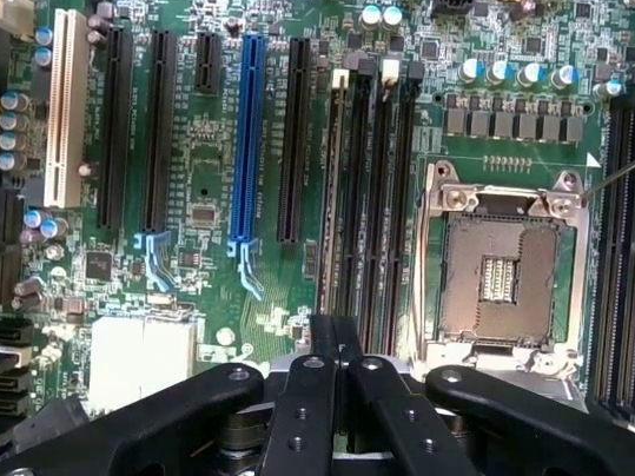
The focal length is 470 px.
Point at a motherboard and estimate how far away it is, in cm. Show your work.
Pixel: (262, 139)
Edges: (2, 167), (606, 160)
Size in pixels = √((606 - 2)² + (167 - 160)²) = 604 px
True size ≈ 27.2 cm
Depth = focal length · true size / size in pixels = 470 · 27.2 / 604 = 21.2 cm
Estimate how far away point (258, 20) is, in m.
0.21
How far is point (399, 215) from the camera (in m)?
0.21
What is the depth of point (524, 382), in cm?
20.1
